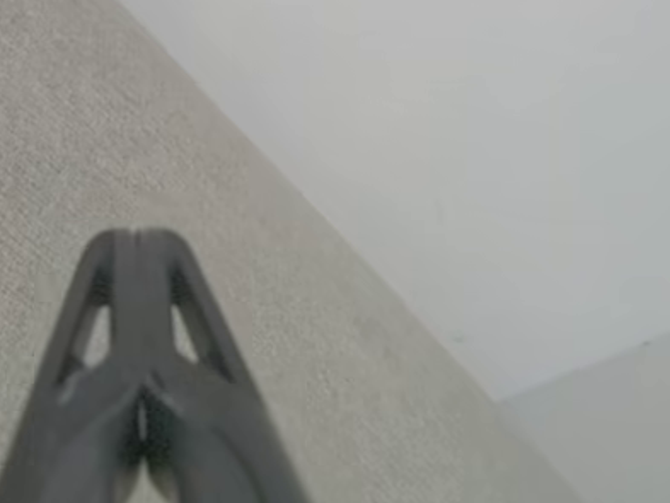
### Depth reading at the spot at (285, 365)?
[A] 13 inches
[B] 22 inches
[C] 60 inches
[D] 36 inches
A

### how much further is the spot at (369, 396) than the spot at (65, 147) from the cam
[A] 4 inches
[B] 2 inches
A

### Checking: how far is the spot at (36, 161) from the spot at (357, 410)?
[A] 11 inches
[B] 7 inches
B

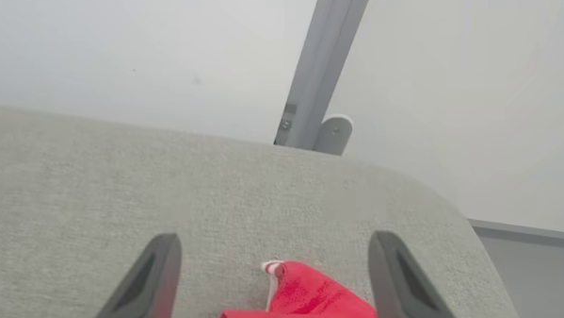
### Depth reading at the spot at (138, 112)?
[A] 5 inches
[B] 22 inches
[C] 8 inches
[D] 13 inches
B

### Checking: how far is the spot at (250, 230) from the spot at (138, 112)?
[A] 24 inches
[B] 6 inches
[C] 12 inches
C

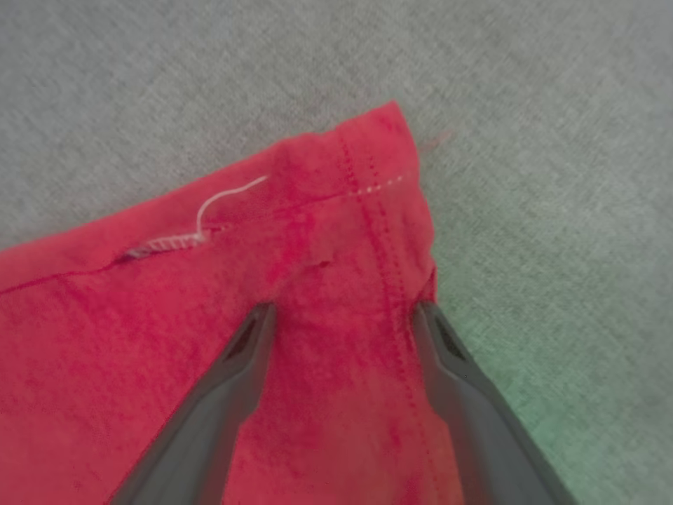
### Depth reading at the spot at (268, 251)?
[A] 4 inches
[B] 6 inches
A

### Checking: how far is the spot at (24, 71) from the spot at (480, 172)?
[A] 6 inches
[B] 4 inches
[C] 8 inches
A

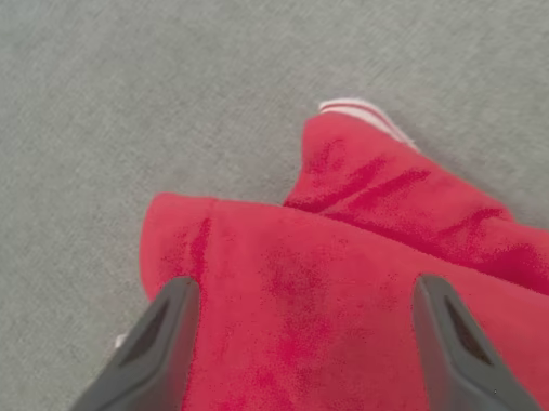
### Depth reading at the spot at (329, 403)?
[A] 6 inches
[B] 10 inches
A

### Checking: how far is the spot at (329, 403) from the spot at (214, 290)?
2 inches.

